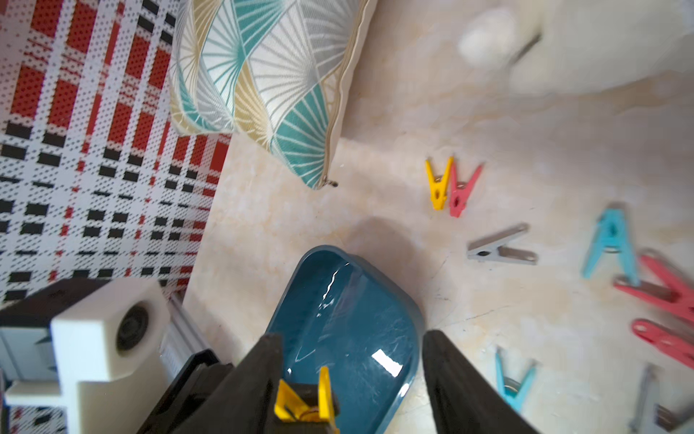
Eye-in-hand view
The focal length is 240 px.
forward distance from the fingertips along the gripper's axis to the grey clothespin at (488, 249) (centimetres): 13.6
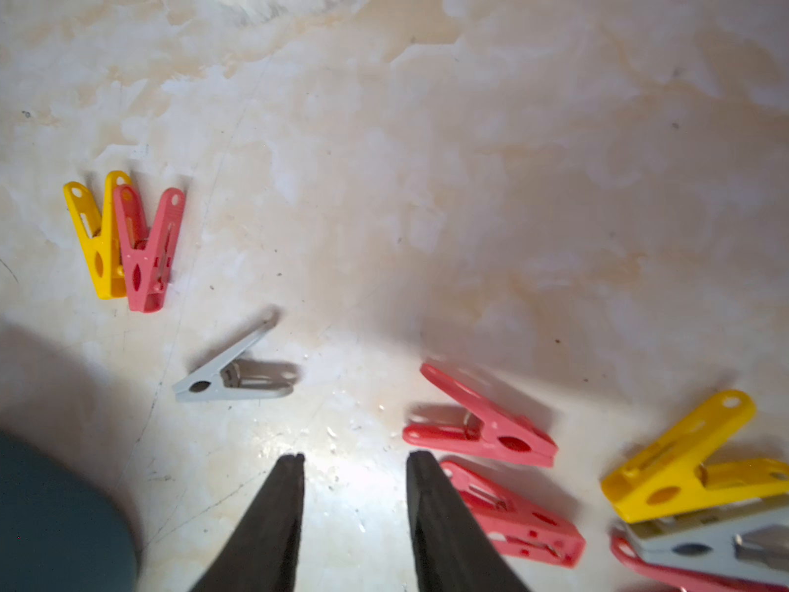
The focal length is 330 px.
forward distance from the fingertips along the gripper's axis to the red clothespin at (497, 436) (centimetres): 2.8
